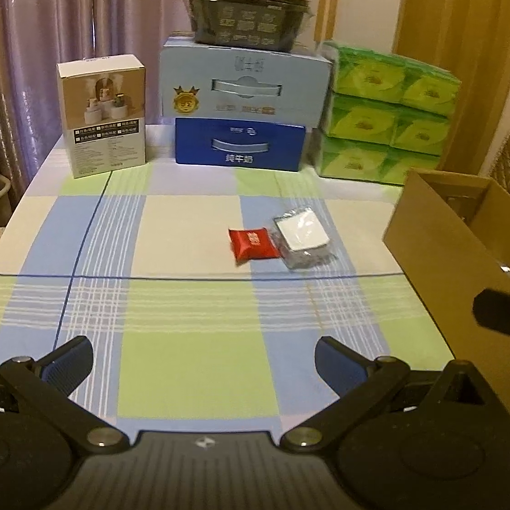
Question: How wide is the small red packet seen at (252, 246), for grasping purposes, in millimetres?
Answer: 38 millimetres

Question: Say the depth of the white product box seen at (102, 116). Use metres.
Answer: 0.485 metres

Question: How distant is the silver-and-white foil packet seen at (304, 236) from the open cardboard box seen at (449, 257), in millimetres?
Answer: 189 millimetres

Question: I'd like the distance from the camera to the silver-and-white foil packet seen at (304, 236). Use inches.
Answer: 16.4 inches

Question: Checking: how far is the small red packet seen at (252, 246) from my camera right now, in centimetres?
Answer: 41.6 centimetres

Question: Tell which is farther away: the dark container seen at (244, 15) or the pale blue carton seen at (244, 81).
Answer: the pale blue carton

